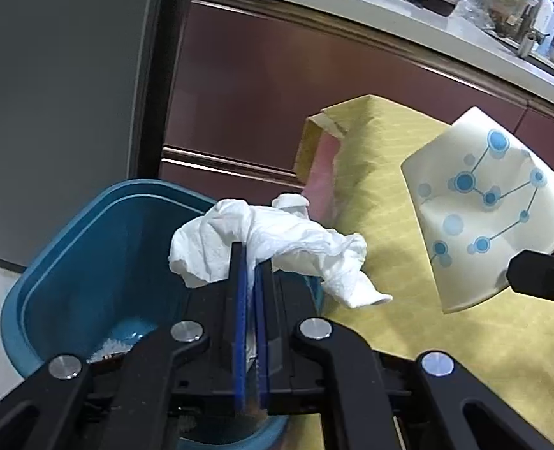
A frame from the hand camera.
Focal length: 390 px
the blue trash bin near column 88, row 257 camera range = 296 millimetres
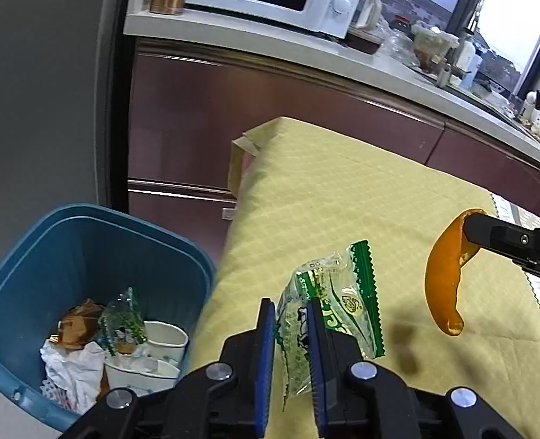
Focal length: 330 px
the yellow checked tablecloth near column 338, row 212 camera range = 311 millimetres
